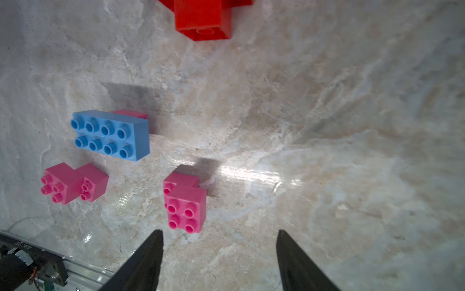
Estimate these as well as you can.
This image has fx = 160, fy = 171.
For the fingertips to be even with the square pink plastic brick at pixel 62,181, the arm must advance eighty millimetres.
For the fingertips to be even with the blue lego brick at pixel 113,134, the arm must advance sixty-five millimetres.
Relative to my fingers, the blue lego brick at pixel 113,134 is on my left.
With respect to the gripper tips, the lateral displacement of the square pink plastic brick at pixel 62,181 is one hundred seventy-eight millimetres to the left.
